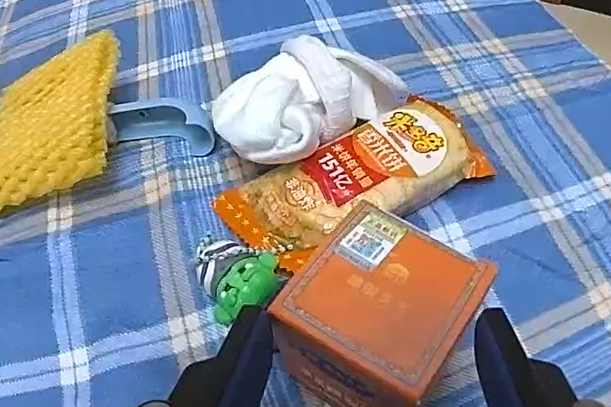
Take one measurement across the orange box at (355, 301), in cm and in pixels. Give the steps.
Real span: about 4.2 cm
Opposite edges: (300, 269), (447, 354)
Span in the image = sqrt((447 - 300)^2 + (354 - 269)^2) = 170 px
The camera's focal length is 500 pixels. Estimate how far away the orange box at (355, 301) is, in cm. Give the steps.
Depth = focal length * real span / span in the image = 500 * 4.2 / 170 = 12.4 cm
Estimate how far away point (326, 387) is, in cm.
13.5
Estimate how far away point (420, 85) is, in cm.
24.4
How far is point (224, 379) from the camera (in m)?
0.088
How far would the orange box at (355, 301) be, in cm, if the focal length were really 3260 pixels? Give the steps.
Depth = focal length * real span / span in the image = 3260 * 4.2 / 170 = 80.5 cm
